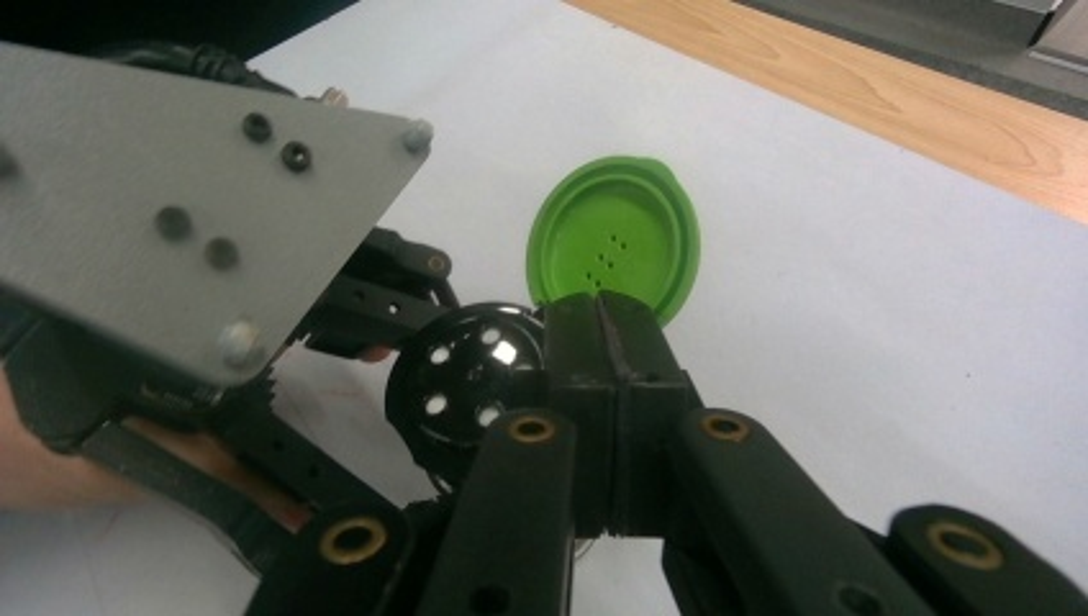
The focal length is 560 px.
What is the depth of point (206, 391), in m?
0.095
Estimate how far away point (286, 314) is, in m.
0.068
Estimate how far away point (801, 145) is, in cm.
28.5
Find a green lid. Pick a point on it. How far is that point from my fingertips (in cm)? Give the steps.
Where the fingertips would meet: at (587, 340), depth ~ 11.2 cm
Green lid: at (614, 239), depth ~ 12.1 cm
Forward = object depth - fingertip depth = 12.1 - 11.2 = 0.9 cm
Right of the fingertips ~ 0.7 cm
Down from the fingertips ~ -2.1 cm
Total distance = sqrt(forward**2 + right**2 + down**2) = sqrt(0.9**2 + 0.7**2 + (-2.1)**2) = 2.4 cm
